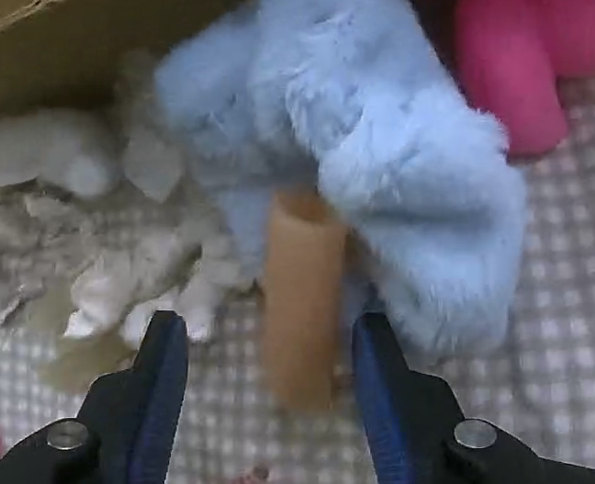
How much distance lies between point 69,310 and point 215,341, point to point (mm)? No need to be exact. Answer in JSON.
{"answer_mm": 69}
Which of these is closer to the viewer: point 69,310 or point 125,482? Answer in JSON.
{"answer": "point 125,482"}
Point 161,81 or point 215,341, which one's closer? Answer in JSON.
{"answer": "point 161,81"}
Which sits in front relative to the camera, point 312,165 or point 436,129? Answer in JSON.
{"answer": "point 436,129"}
